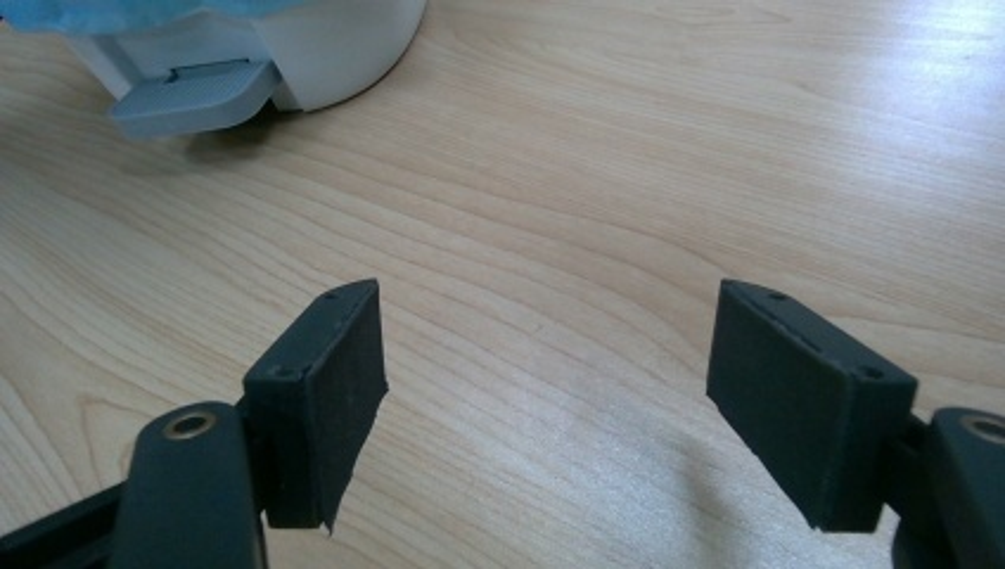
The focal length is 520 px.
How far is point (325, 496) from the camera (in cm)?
7.2
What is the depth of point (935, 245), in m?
0.15
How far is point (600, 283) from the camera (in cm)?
15.9
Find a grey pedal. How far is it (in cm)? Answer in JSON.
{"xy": [207, 98], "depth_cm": 21.3}
